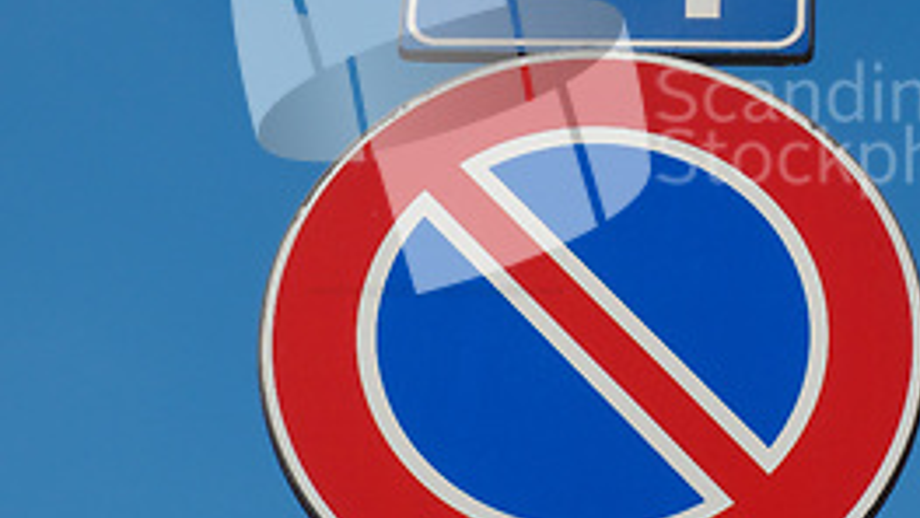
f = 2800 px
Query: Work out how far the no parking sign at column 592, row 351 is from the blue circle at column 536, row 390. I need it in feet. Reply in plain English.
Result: I'd say 0.2 feet.
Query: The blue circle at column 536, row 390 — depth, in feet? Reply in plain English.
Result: Maybe 8.2 feet.
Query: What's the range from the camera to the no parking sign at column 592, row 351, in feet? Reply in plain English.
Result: Somewhere near 8.3 feet.
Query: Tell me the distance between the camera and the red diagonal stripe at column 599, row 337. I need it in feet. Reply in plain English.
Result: Looks like 8.3 feet.
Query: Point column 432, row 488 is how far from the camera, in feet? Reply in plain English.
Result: Somewhere near 8.0 feet.
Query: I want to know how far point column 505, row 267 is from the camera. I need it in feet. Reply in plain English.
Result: Maybe 8.4 feet.
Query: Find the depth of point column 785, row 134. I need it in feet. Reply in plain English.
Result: About 8.6 feet from the camera.
